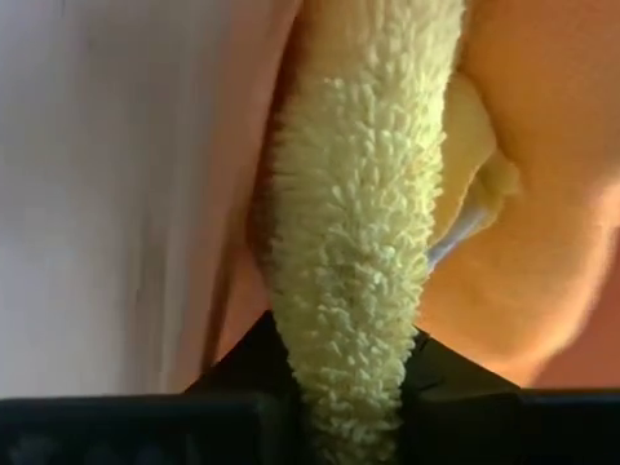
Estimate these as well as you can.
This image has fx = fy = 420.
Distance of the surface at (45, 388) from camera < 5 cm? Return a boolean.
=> False
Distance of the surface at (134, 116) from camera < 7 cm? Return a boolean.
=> False
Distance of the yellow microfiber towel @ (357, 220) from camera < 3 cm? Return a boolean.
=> False
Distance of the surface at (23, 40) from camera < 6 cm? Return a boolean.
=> False
